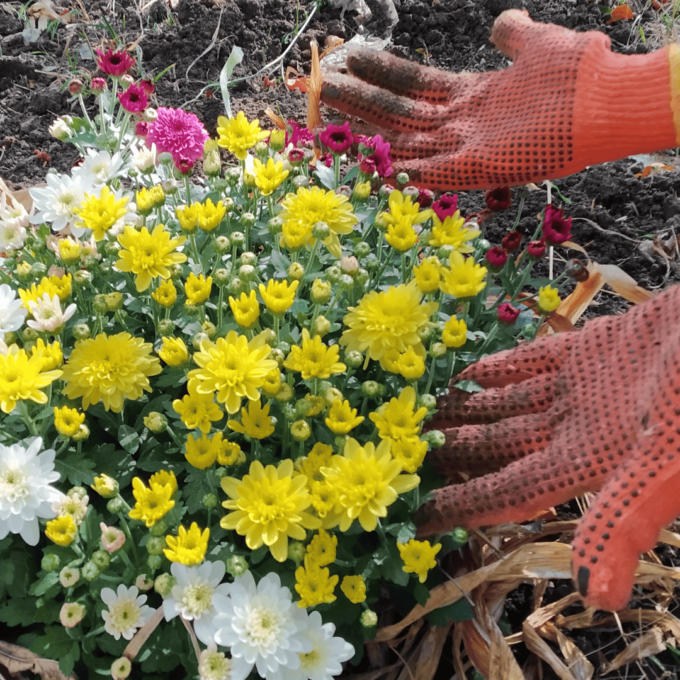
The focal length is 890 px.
How broad is the yellow chrysanthemum flower at <269, 507>, in cm? Digits only.
4.5

Which is farther away in this picture, the yellow chrysanthemum flower at <269, 507> or the orange gardening glove at <518, 107>?
orange gardening glove

How far away does the white chrysanthemum flower at <14, 489> sit from the point where this was shot, in cm? Digits only.
40.6

